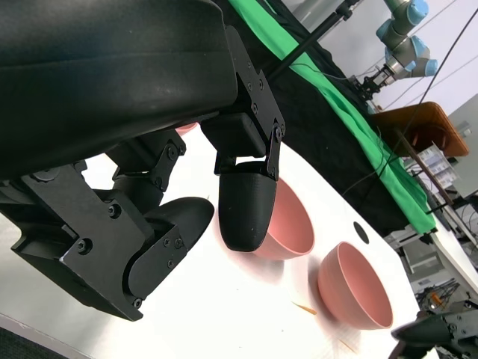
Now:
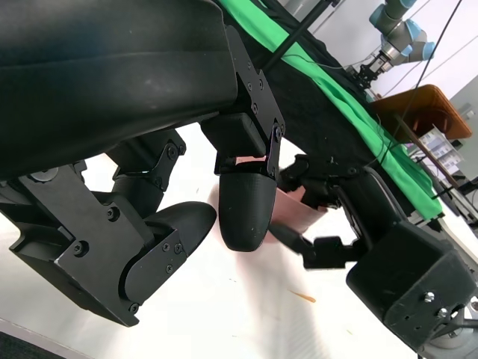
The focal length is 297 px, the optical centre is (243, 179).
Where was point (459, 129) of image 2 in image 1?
[457, 147]
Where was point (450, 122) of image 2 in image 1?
[449, 139]
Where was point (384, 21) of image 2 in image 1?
[390, 36]
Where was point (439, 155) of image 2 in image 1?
[436, 171]
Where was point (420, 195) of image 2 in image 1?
[415, 209]
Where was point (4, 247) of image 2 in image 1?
hidden
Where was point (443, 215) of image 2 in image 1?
[436, 230]
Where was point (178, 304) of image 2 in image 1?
[188, 313]
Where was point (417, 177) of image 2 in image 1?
[413, 191]
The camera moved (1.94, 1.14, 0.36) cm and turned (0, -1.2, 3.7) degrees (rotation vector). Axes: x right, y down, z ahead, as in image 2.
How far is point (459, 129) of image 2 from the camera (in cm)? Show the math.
Match in image 1: (457, 147)
Lens distortion: small
With the camera's turn undone = (457, 147) rotated by (0, 1.2, -3.7) degrees = (464, 132)
Parallax in x = 464 − 459 = 5 px, too small to triangulate
Depth ≈ 106.1 cm
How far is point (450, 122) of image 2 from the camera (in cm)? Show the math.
Match in image 1: (449, 139)
Lens distortion: small
With the camera's turn undone = (449, 139) rotated by (0, 1.2, -3.7) degrees = (455, 125)
Parallax in x = 455 − 450 = 5 px, too small to triangulate
Depth ≈ 104.7 cm
